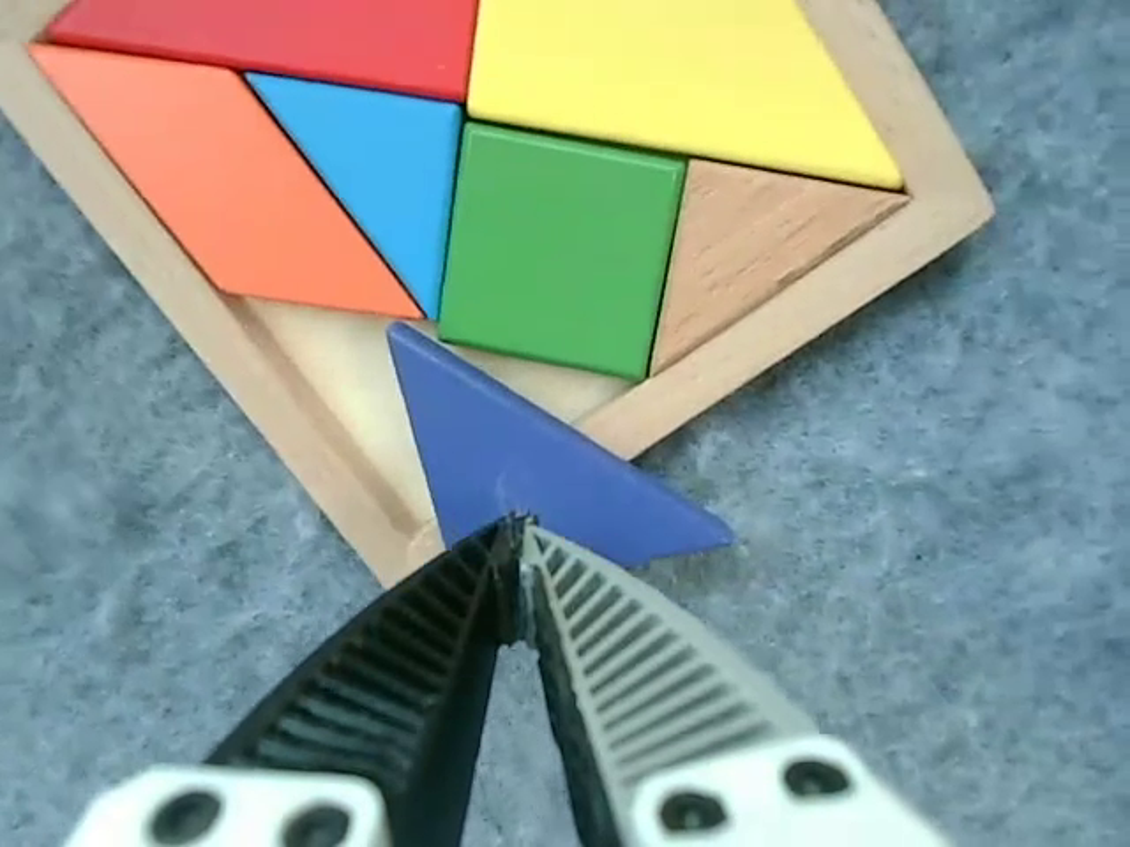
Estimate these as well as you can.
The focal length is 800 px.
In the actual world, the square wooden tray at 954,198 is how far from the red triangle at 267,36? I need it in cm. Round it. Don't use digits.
eleven centimetres
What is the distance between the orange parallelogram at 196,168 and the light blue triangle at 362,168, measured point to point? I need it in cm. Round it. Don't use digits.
three centimetres
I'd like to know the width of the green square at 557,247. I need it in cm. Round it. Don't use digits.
four centimetres
